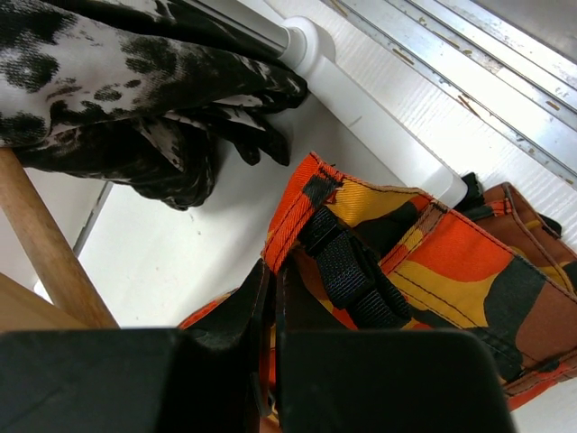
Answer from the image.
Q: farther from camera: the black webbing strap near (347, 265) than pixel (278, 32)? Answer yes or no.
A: No.
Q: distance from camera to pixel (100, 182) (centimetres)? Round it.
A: Approximately 53 cm.
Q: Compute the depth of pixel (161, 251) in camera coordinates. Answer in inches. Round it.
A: Approximately 17 in.
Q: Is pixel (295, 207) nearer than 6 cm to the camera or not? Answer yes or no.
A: No.
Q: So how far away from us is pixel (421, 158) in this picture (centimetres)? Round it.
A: Approximately 25 cm.
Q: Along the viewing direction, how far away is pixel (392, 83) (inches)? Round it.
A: Approximately 11 in.
